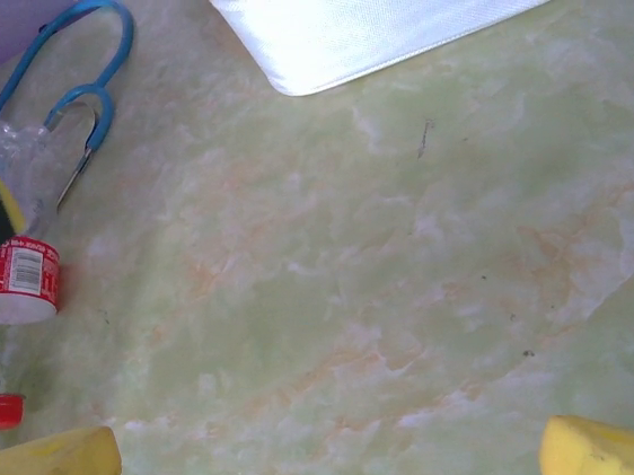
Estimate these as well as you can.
Question: In the wrist camera's image, what's the vertical gap between the blue stethoscope at (103, 121) and the gripper's pointing direction?
[A] up 3.1 cm [B] down 3.1 cm
Answer: A

Question: Is the blue stethoscope at (103, 121) left or right of the gripper, and by how much?
[A] right 19.6 cm [B] left 19.6 cm
Answer: B

Question: Still short of the blue stethoscope at (103, 121) after the jaws advance 80 cm straight ahead?
[A] No [B] Yes
Answer: A

